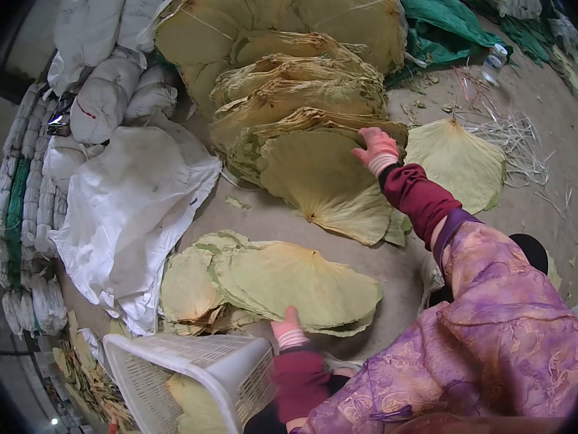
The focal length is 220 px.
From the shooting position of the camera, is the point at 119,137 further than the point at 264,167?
Yes

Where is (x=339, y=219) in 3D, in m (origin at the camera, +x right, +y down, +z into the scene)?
(0.156, 0.008, 0.676)

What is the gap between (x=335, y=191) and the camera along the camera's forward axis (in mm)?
640

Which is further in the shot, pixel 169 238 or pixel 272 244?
pixel 169 238

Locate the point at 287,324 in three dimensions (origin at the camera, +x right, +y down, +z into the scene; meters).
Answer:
(-0.004, 0.226, 0.430)

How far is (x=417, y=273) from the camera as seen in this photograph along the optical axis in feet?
1.896

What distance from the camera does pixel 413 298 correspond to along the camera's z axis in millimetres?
579

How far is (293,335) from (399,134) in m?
0.550

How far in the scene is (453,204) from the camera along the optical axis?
0.967 feet

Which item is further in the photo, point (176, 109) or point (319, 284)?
point (176, 109)

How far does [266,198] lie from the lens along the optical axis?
2.514ft

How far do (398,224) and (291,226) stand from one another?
0.343m

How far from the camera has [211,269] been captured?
1.956 feet

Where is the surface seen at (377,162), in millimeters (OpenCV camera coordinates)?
(197, -122, 457)

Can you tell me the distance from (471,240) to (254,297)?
1.508 ft

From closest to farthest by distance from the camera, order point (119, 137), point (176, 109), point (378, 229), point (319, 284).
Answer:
point (319, 284)
point (378, 229)
point (119, 137)
point (176, 109)

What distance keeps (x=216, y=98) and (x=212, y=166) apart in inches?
11.07

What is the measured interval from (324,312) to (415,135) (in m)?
0.615

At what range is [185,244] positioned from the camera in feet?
2.756

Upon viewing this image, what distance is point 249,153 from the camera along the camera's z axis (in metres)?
0.625

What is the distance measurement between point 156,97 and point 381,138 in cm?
107.4

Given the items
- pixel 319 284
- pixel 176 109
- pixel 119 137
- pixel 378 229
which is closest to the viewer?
pixel 319 284

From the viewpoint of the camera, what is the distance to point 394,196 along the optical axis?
39.9 cm
